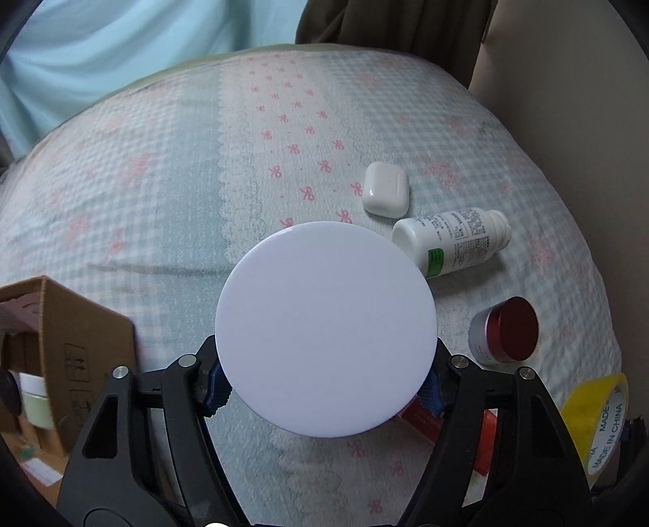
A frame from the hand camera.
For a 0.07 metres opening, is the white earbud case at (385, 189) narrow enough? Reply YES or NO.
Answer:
YES
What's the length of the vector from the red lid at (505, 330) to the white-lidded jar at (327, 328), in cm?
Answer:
15.3 centimetres
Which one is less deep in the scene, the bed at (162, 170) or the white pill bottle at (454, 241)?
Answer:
the white pill bottle
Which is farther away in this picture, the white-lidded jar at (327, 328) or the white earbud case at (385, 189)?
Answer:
the white earbud case
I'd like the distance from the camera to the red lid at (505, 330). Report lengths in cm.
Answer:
14.0 centimetres
